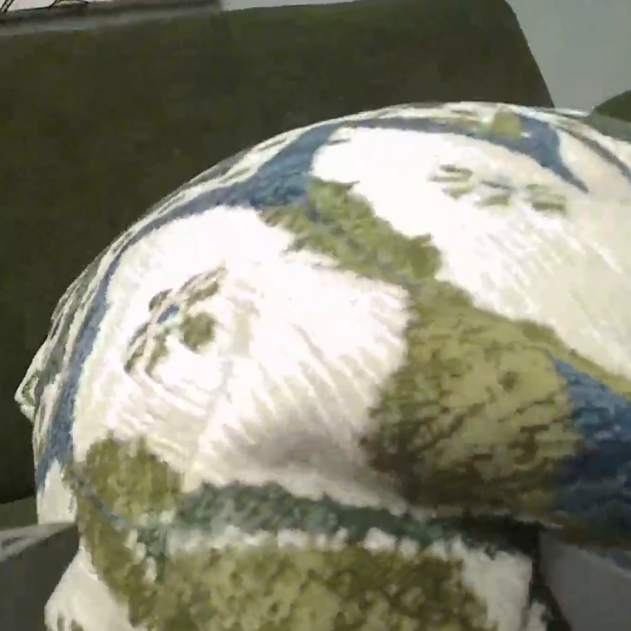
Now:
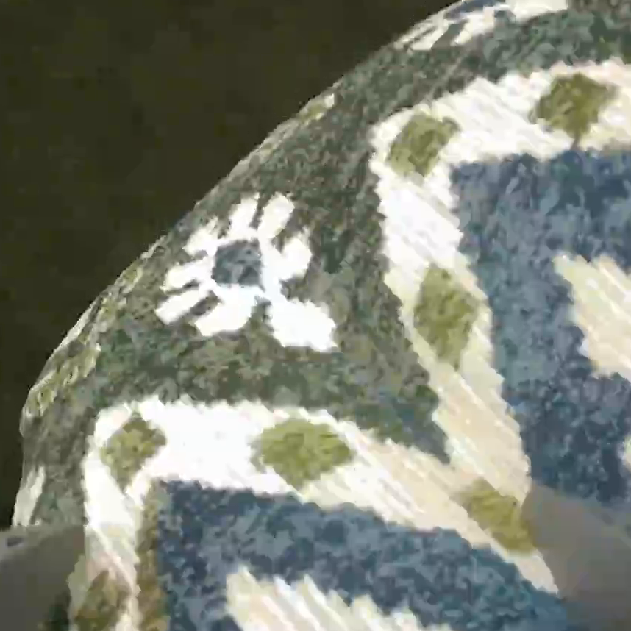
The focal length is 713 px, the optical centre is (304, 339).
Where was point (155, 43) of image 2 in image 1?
[166, 155]
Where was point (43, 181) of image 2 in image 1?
[64, 240]
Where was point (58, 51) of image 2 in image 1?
[92, 150]
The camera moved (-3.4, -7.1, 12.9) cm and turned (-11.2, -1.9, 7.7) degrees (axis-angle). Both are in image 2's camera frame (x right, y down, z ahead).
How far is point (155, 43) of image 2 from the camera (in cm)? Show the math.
In image 1: (166, 155)
Lens distortion: too large to triangulate
Estimated depth ≈ 47.4 cm
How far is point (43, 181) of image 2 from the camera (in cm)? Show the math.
In image 1: (64, 240)
Lens distortion: small
With the camera's turn undone = (64, 240) rotated by (11.2, 1.9, -7.7) degrees = (59, 128)
Disparity in y = 128 - 181 = -53 px
Pixels from centre = 128 - 339 = -211 px
Depth = (focal length * move down - pixels from centre * move ahead) / disparity = (713 * (-7.1) - (-211) * 12.9) / (-53) = (-5062.3 - (-2721.9)) / (-53) = -2340.4 / (-53) = 44.2 cm
